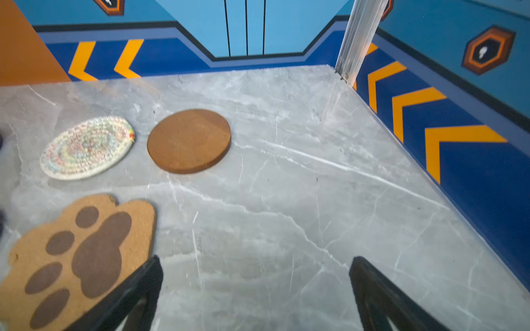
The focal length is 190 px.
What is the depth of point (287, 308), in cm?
14.9
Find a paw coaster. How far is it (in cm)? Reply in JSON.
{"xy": [70, 260], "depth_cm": 16.2}
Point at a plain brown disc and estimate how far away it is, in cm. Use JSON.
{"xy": [188, 141], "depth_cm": 24.7}
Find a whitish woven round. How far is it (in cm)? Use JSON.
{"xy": [89, 147], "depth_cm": 24.7}
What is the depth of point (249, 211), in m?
0.20
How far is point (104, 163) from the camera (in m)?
0.23
